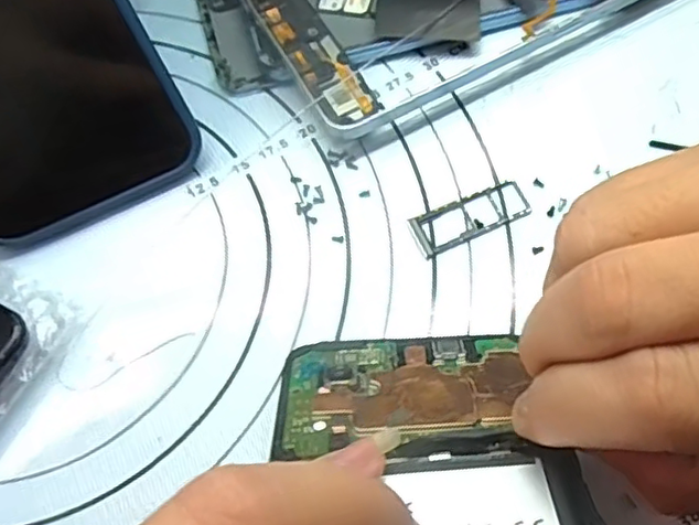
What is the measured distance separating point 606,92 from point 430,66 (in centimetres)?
6.5

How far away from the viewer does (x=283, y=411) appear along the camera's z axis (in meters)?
0.18

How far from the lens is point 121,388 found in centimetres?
21.3

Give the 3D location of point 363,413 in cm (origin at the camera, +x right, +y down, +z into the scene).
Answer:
(0.4, 3.8, 17.3)

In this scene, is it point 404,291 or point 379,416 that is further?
point 404,291

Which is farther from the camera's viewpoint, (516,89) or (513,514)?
(516,89)

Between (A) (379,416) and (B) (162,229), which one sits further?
(B) (162,229)

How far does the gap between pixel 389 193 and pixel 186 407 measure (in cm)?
9.2

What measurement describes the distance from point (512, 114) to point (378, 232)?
0.216 feet

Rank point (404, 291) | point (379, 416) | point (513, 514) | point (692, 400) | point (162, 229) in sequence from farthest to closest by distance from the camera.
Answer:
point (162, 229) → point (404, 291) → point (379, 416) → point (513, 514) → point (692, 400)

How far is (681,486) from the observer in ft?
0.45

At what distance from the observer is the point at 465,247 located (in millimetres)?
218

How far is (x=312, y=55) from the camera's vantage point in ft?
0.82

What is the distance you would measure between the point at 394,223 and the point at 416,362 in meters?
0.06

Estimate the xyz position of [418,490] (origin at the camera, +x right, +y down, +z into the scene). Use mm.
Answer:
(15, 51, 149)

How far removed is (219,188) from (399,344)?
3.44 inches

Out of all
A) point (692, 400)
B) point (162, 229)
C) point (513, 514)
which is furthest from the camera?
point (162, 229)

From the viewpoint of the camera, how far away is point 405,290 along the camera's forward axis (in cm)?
21.5

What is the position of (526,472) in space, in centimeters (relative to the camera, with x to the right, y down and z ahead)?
(4.0, 4.8, 15.0)

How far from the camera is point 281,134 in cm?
24.9

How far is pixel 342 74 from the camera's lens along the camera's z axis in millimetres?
245

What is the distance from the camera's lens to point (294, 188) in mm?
237

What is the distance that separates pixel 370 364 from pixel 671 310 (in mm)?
93
